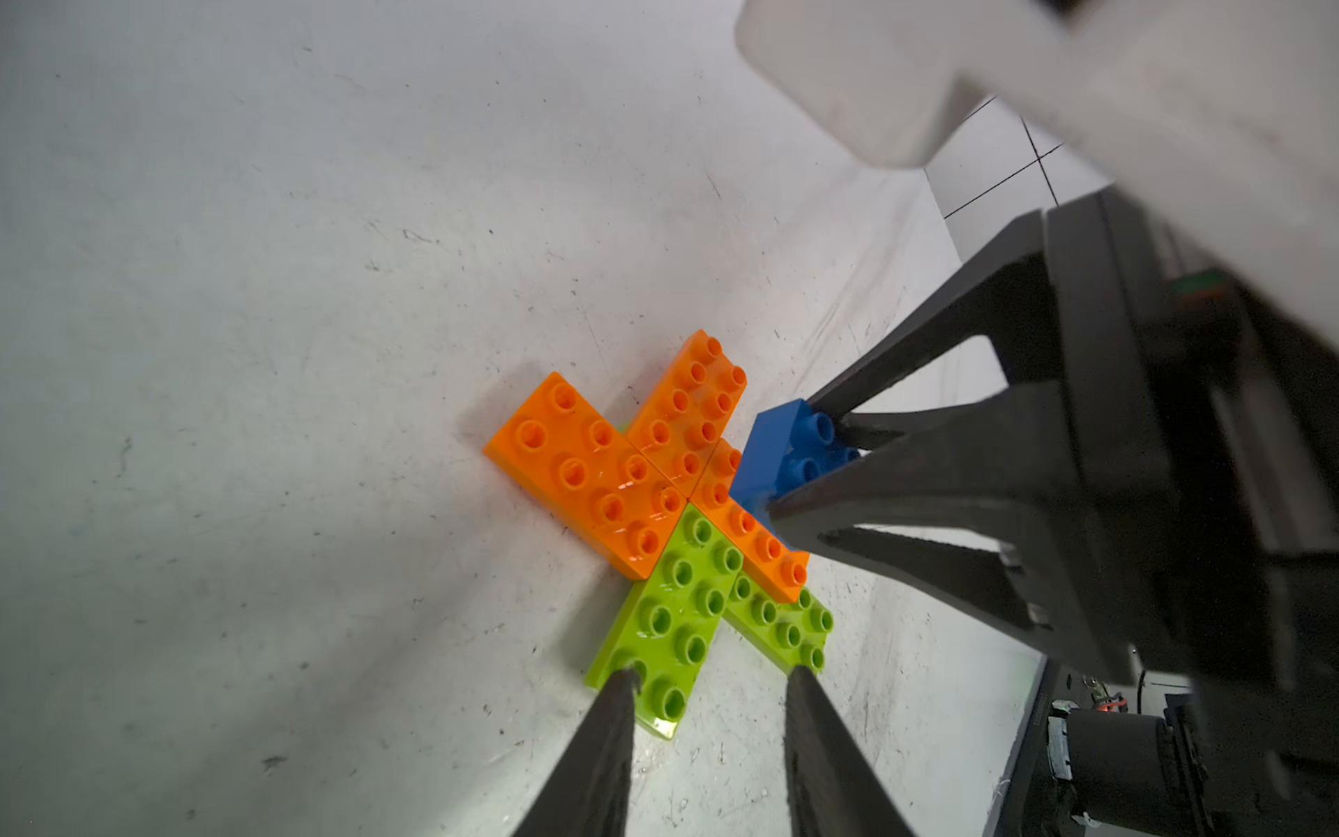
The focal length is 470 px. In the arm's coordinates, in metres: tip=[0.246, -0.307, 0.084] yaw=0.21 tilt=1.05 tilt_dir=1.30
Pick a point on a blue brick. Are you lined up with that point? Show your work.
Blue brick: at (792, 451)
Spot straight below the gripper: (547, 669)
Gap right in the image ≈ 0.038 m
Gap up in the image ≈ 0.054 m
Image right, in the arm's axes = (cos(yaw), sin(yaw)) = (cos(0.21), sin(0.21)) = (0.978, 0.208)
Image up, in the arm's axes = (-sin(yaw), cos(yaw)) = (-0.208, 0.978)
Move = gap right × image right + gap up × image up = 0.038 × (0.978, 0.208) + 0.054 × (-0.208, 0.978) = (0.026, 0.061) m
Goal = tip + move = (0.246, -0.307) + (0.026, 0.061) = (0.272, -0.246) m
Distance to move = √(0.026² + 0.061²) = 0.066 m
Lined up (within 0.02 m)? 0.066 ≥ 0.02, so no
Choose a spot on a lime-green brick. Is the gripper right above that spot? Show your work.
Lime-green brick: at (671, 612)
Spot straight below the gripper: (547, 669)
Gap right in the image ≈ 0.030 m
Gap up in the image ≈ 0.015 m
Image right, in the arm's axes = (cos(yaw), sin(yaw)) = (cos(0.21), sin(0.21)) = (0.978, 0.208)
Image up, in the arm's axes = (-sin(yaw), cos(yaw)) = (-0.208, 0.978)
Move = gap right × image right + gap up × image up = 0.030 × (0.978, 0.208) + 0.015 × (-0.208, 0.978) = (0.026, 0.021) m
Goal = tip + move = (0.246, -0.307) + (0.026, 0.021) = (0.272, -0.286) m
Distance to move = √(0.026² + 0.021²) = 0.033 m
Lined up (within 0.02 m)? 0.033 ≥ 0.02, so no
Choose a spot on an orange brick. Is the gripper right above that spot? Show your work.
Orange brick: at (560, 448)
Spot straight below the gripper: (547, 669)
Gap right in the image ≈ -0.012 m, after correcting for the viewing angle (in raw pixels, the point is right of the landing spot)
Gap up in the image ≈ 0.057 m
Image right, in the arm's axes = (cos(yaw), sin(yaw)) = (cos(0.21), sin(0.21)) = (0.978, 0.208)
Image up, in the arm's axes = (-sin(yaw), cos(yaw)) = (-0.208, 0.978)
Move = gap right × image right + gap up × image up = -0.012 × (0.978, 0.208) + 0.057 × (-0.208, 0.978) = (-0.024, 0.053) m
Goal = tip + move = (0.246, -0.307) + (-0.024, 0.053) = (0.222, -0.254) m
Distance to move = √((-0.024)² + 0.053²) = 0.058 m
Lined up (within 0.02 m)? 0.058 ≥ 0.02, so no
